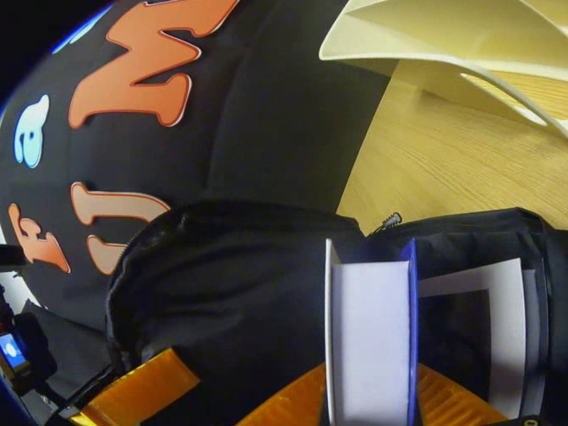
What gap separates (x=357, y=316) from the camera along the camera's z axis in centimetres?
9.7

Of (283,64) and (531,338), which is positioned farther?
(283,64)

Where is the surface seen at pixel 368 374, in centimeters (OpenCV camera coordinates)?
(2.9, 7.1, 8.4)

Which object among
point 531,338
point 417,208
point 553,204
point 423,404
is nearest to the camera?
point 423,404

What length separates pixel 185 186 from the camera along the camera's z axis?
56.4cm

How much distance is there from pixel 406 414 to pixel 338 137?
0.56 meters

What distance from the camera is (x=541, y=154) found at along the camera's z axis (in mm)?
139

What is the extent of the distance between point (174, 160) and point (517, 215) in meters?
0.57

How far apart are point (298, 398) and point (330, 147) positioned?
544 mm

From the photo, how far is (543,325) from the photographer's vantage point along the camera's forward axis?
92 mm

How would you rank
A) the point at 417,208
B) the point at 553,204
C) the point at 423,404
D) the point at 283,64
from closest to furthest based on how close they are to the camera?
the point at 423,404, the point at 553,204, the point at 417,208, the point at 283,64

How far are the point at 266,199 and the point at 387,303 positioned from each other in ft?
1.74

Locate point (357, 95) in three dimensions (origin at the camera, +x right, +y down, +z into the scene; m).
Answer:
(0.129, -0.279, 0.499)

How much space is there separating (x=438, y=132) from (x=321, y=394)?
0.34m

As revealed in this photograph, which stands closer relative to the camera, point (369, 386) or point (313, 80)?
point (369, 386)

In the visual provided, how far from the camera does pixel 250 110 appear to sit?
0.49m

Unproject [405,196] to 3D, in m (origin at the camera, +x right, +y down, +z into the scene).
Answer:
(0.167, -0.030, 0.352)

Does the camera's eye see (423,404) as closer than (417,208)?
Yes

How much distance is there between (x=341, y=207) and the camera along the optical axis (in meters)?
0.63

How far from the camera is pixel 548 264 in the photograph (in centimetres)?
10.5

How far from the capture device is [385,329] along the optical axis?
9.1 centimetres

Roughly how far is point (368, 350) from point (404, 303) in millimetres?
26

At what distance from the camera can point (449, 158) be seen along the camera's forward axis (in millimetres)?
265
